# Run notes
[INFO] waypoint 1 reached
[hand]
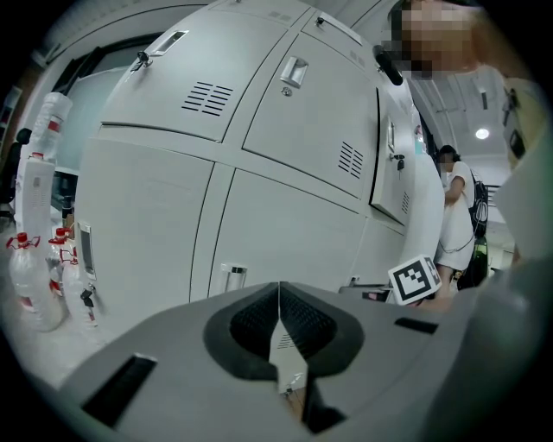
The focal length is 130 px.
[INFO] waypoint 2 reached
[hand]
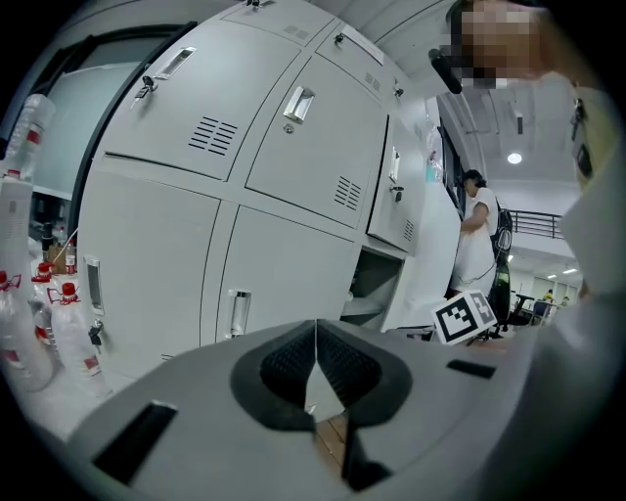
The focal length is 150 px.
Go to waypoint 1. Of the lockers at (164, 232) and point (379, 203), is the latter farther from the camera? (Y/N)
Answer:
Y
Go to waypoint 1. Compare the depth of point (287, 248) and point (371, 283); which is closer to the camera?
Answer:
Going with point (287, 248).
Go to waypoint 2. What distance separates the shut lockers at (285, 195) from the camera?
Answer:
The shut lockers at (285, 195) sits about 0.259 m away.
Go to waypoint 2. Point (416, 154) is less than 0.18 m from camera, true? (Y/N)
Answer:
N
